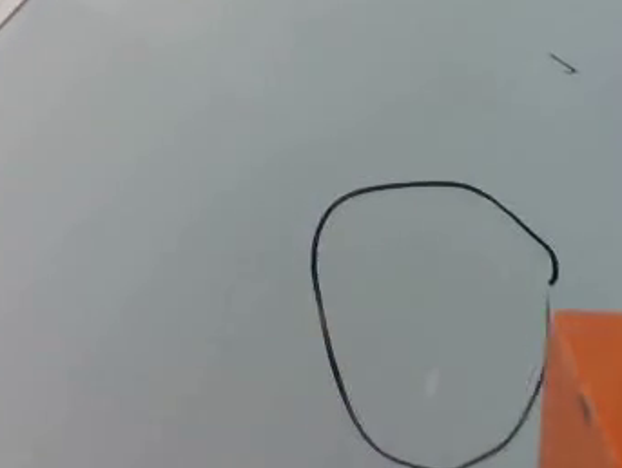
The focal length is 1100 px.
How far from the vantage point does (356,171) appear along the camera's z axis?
16.23 inches

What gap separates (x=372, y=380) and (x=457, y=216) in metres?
0.07

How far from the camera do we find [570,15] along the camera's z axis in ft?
1.44

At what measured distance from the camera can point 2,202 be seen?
40.5 centimetres

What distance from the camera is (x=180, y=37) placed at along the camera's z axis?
0.43m

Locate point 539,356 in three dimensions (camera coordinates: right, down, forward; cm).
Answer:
(8.2, 4.4, 39.0)

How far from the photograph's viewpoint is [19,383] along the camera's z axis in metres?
0.38

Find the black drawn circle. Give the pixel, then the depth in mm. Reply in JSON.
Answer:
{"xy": [427, 323], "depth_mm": 392}

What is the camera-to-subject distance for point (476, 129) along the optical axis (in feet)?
1.38

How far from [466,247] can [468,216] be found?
12mm

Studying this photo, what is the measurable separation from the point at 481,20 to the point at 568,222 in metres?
0.09

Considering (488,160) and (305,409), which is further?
(488,160)

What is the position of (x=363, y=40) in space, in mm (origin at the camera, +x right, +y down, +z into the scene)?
(20, -74, 432)

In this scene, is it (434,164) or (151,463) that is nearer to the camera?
(151,463)

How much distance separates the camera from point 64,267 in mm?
397

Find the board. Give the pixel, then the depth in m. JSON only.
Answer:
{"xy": [164, 390], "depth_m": 0.382}

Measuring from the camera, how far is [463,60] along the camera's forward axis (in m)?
0.43

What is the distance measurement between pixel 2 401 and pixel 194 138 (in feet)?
0.38

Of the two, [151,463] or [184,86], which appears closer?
[151,463]
